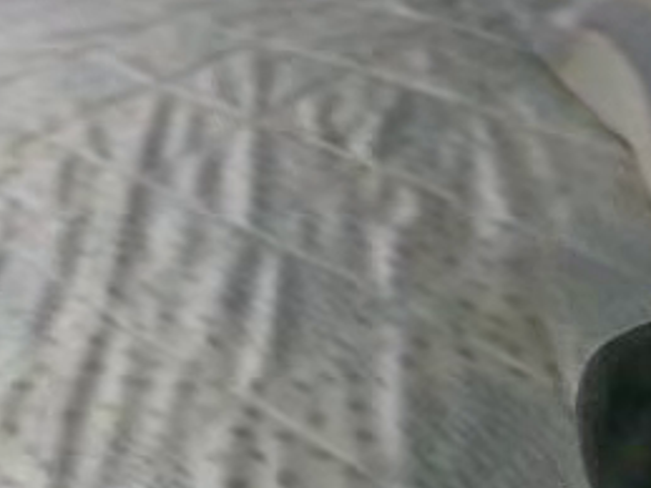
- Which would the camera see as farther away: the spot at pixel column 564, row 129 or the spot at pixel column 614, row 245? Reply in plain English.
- Probably the spot at pixel column 564, row 129.
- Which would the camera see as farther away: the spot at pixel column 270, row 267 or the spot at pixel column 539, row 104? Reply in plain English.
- Probably the spot at pixel column 539, row 104.
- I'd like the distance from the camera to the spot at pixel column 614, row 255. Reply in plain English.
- Depth: 52.2 centimeters.
